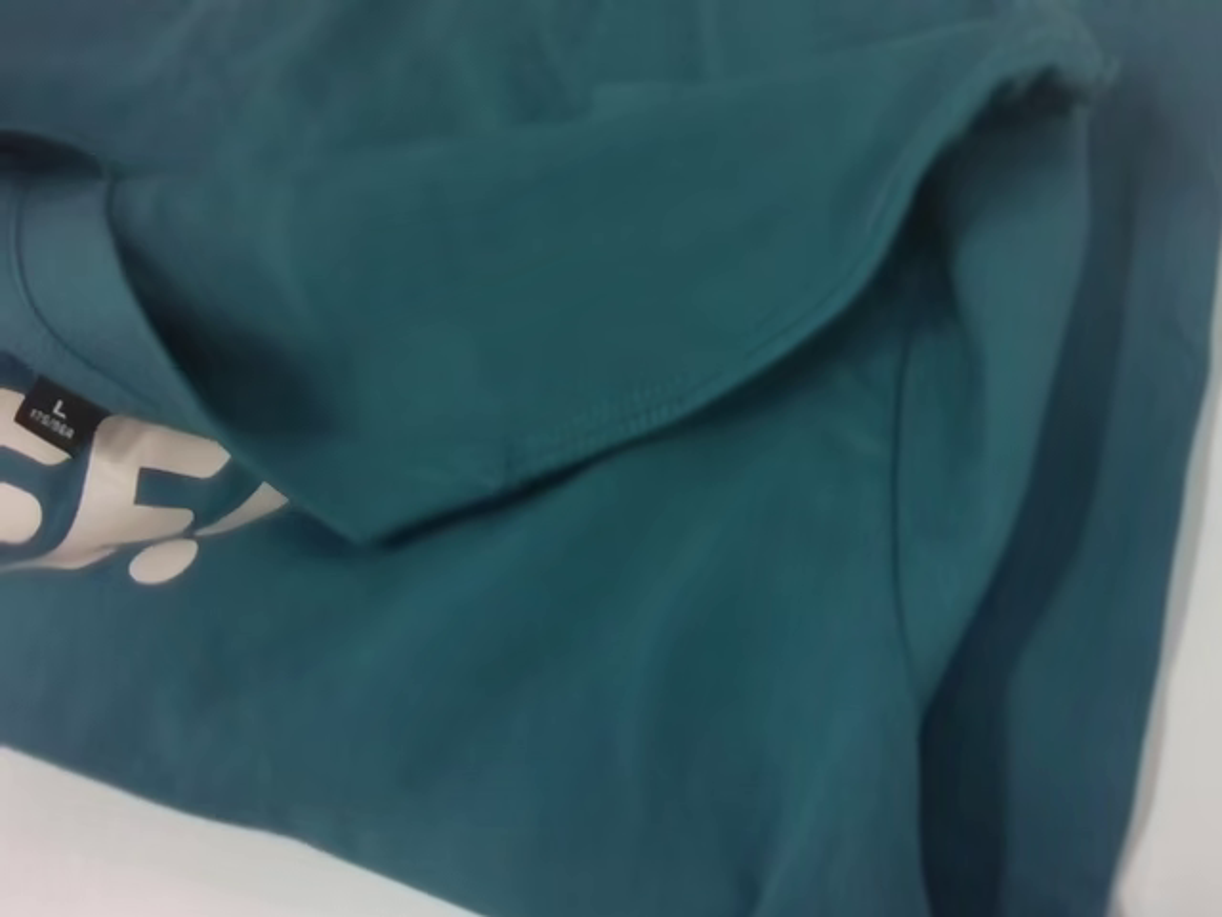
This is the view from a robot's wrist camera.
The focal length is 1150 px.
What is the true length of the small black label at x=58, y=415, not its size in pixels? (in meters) Maybe 0.019 meters.
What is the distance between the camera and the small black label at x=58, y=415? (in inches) The camera is 11.0 inches from the small black label at x=58, y=415.
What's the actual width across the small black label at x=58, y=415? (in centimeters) Maybe 1.3 centimeters.
